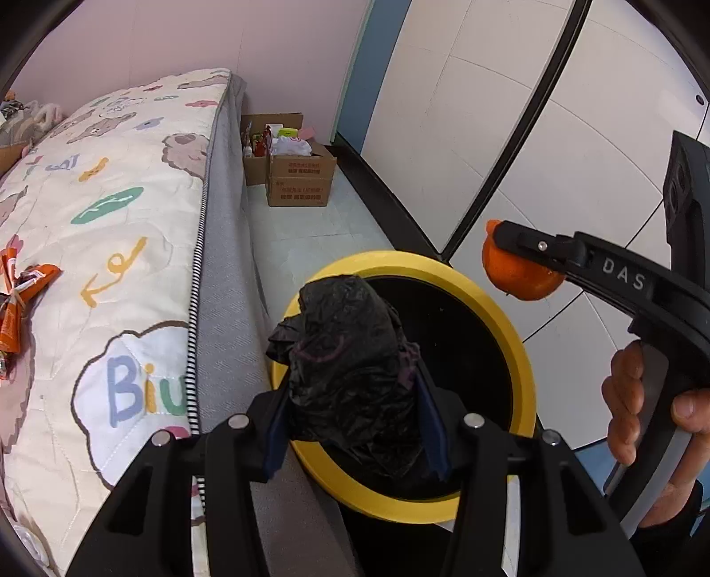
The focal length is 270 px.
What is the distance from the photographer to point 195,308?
19.6 cm

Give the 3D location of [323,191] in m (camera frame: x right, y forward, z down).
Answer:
(-0.147, 1.172, -0.505)

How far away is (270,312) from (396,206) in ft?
2.185

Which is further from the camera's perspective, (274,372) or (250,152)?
(250,152)

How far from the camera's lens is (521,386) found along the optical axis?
25.4cm

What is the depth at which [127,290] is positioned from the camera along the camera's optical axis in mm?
165

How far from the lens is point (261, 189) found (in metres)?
1.210

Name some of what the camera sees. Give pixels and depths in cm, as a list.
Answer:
- crumpled black bag [350, 355]: 8.8 cm

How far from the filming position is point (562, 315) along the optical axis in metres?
0.543

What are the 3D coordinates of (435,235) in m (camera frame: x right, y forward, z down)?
(0.284, 0.922, -0.235)

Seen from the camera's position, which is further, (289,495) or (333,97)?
(333,97)

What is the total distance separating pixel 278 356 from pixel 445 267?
25.6cm

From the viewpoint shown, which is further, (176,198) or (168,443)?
(176,198)

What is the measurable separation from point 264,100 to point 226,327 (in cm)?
152.0

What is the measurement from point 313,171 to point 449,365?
1011mm

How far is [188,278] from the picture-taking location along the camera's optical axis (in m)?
0.203

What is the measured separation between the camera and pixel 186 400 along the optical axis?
15.0 cm

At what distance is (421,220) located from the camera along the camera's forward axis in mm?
972
